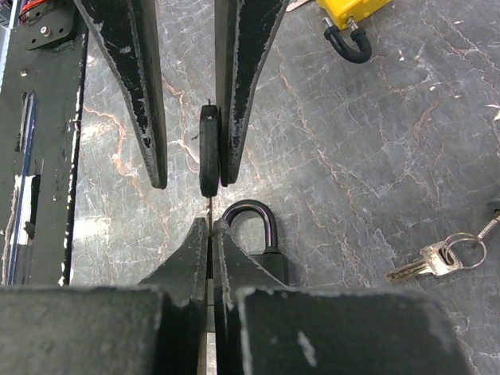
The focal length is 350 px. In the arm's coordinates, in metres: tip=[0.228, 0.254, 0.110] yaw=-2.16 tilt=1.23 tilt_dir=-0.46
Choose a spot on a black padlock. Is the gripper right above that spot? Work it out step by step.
Black padlock: pixel (271, 259)
Spot straight below the gripper: (260, 253)
Error right in the image ≈ 0.011 m
Error up in the image ≈ -0.007 m
Image right, in the arm's axes = (cos(yaw), sin(yaw)) = (cos(-2.16), sin(-2.16)) = (-0.556, -0.831)
Image up, in the arm's axes = (-sin(yaw), cos(yaw)) = (0.831, -0.556)
Move = error right × image right + error up × image up = 0.011 × (-0.556, -0.831) + (-0.007) × (0.831, -0.556) = (-0.012, -0.005) m
Goal = tip + move = (0.228, 0.254) + (-0.012, -0.005) = (0.216, 0.249) m
Length of the move = √((-0.012)² + (-0.005)²) = 0.013 m
Lined up (within 0.02 m)? 0.013 < 0.02, so yes
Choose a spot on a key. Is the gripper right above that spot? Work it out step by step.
Key: pixel (431, 264)
Spot straight below the gripper: (260, 253)
Error right in the image ≈ 0.103 m
Error up in the image ≈ -0.012 m
Image right, in the arm's axes = (cos(yaw), sin(yaw)) = (cos(-2.16), sin(-2.16)) = (-0.556, -0.831)
Image up, in the arm's axes = (-sin(yaw), cos(yaw)) = (0.831, -0.556)
Move = error right × image right + error up × image up = 0.103 × (-0.556, -0.831) + (-0.012) × (0.831, -0.556) = (-0.067, -0.079) m
Goal = tip + move = (0.228, 0.254) + (-0.067, -0.079) = (0.161, 0.175) m
Length of the move = √((-0.067)² + (-0.079)²) = 0.104 m
Lined up (within 0.02 m)? 0.104 ≥ 0.02, so no
